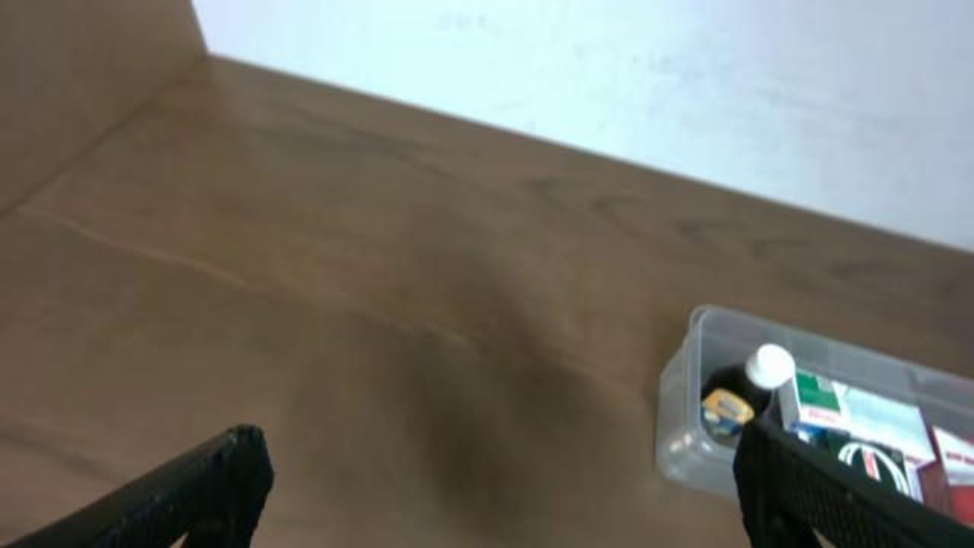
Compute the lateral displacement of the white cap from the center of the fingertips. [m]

0.215 m to the right.

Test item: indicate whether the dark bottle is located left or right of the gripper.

Right.

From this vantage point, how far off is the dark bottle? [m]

About 0.404 m.

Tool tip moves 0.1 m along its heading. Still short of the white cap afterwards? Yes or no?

Yes.

